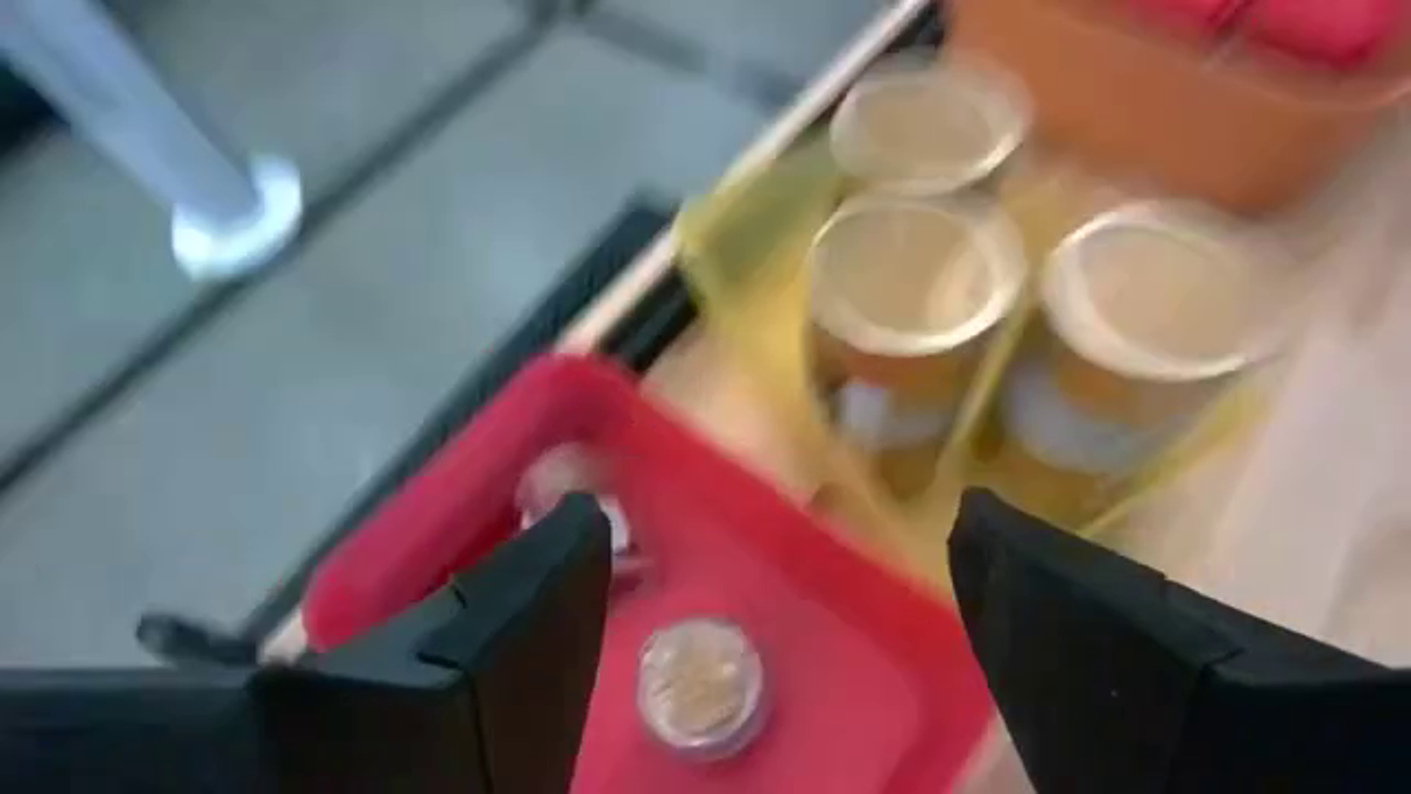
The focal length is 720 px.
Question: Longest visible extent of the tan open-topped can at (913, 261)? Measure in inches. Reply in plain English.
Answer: The span of the tan open-topped can at (913, 261) along its longest direction is 3.1 in.

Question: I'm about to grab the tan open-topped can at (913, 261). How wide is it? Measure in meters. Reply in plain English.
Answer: A gripper closing on the tan open-topped can at (913, 261) needs an opening of about 0.052 m.

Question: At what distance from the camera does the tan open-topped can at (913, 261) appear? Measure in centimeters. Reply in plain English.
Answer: From the viewpoint of this photo, the tan open-topped can at (913, 261) is 20.9 cm away.

